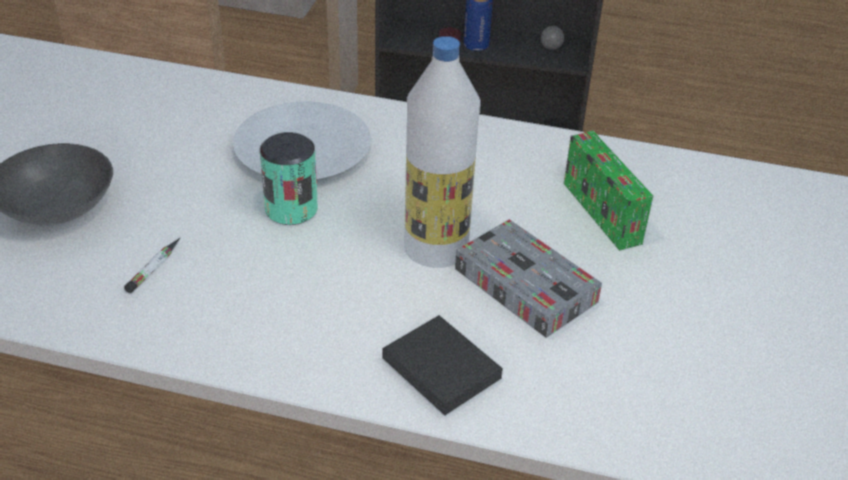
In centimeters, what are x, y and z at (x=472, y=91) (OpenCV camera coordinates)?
(5.8, -17.7, 121.3)

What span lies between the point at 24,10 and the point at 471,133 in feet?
7.966

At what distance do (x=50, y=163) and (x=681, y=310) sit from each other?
89.9 centimetres

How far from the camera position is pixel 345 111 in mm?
1591

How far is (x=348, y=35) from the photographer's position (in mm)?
2724

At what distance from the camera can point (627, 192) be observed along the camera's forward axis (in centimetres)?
134.1

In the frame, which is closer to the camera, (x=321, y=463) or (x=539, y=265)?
(x=539, y=265)

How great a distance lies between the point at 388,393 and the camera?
1180mm

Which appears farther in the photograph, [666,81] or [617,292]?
[666,81]

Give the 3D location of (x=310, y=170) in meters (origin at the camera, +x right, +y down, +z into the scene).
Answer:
(-0.152, -0.093, 1.361)

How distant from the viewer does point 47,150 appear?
4.769 feet

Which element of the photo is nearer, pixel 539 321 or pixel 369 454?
pixel 539 321

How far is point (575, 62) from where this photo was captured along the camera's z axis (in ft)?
8.118

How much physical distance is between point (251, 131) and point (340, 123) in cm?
13.7

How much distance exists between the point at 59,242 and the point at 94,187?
0.110 m

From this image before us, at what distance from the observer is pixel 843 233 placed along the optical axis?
142.7 cm

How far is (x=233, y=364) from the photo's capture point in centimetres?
120.7
